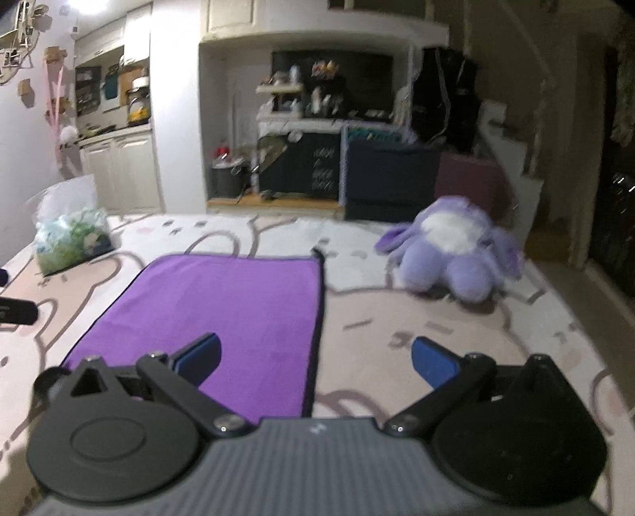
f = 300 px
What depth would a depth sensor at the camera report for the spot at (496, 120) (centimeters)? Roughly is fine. 158
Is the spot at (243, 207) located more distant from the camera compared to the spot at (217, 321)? yes
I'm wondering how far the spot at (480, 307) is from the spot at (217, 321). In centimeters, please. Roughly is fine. 35
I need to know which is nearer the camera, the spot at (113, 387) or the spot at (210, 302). spot at (113, 387)
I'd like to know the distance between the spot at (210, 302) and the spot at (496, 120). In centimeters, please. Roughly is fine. 213
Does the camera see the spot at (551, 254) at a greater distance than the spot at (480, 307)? yes
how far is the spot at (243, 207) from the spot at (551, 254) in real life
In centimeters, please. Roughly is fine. 271
